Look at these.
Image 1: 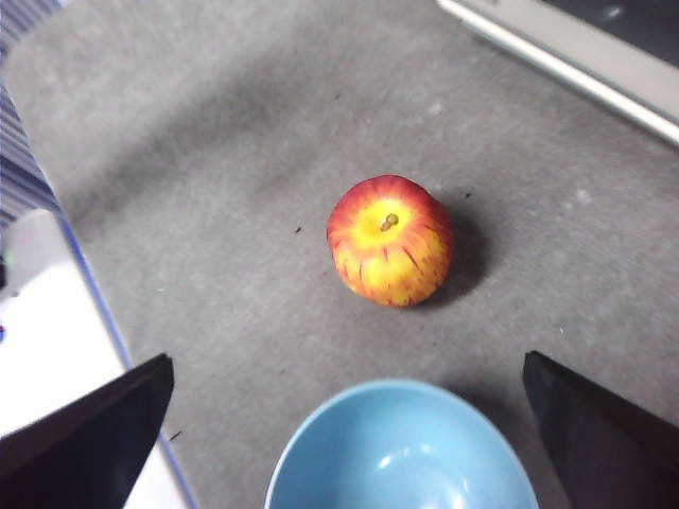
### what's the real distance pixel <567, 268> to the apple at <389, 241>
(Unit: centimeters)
roughly 11.1 cm

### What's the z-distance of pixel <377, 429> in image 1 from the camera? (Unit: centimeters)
roughly 25.6 cm

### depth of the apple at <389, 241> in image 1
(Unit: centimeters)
roughly 25.4 cm

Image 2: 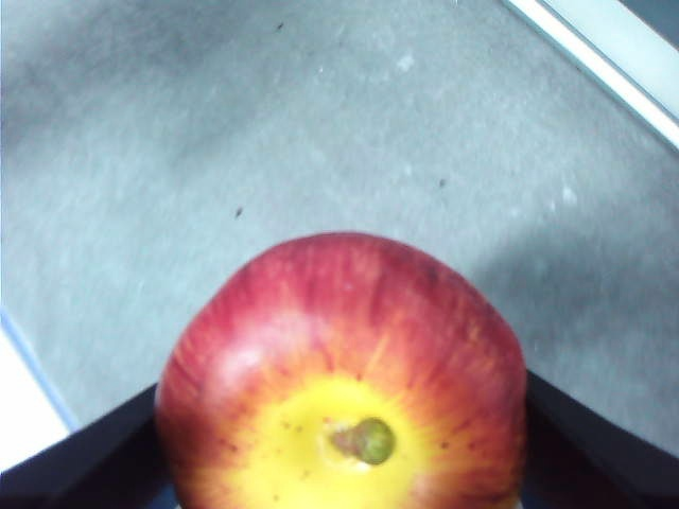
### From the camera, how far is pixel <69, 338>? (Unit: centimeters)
roughly 29.0 cm

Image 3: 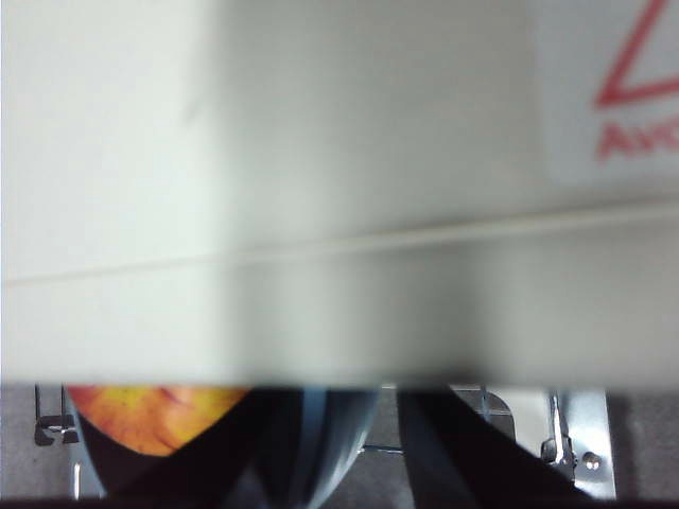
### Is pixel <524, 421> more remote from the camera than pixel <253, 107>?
yes

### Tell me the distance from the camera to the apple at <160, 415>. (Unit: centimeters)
roughly 11.9 cm

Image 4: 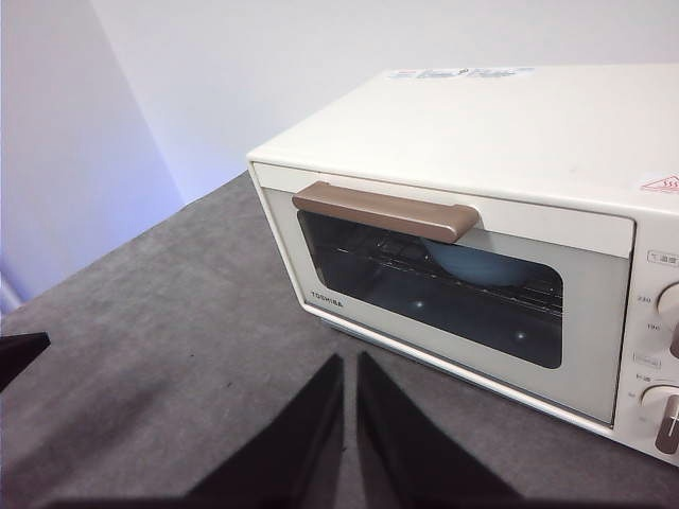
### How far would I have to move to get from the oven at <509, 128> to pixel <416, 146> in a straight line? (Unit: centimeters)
roughly 6.4 cm

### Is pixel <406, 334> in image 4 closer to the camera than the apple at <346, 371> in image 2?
no

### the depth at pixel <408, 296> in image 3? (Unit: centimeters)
roughly 9.8 cm

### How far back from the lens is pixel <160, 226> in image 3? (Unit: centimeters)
roughly 11.6 cm

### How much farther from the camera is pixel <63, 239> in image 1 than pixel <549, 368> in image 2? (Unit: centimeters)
16.8 cm

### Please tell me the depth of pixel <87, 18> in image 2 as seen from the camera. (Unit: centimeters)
roughly 32.5 cm

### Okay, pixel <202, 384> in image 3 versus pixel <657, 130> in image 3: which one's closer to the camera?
pixel <657, 130> in image 3

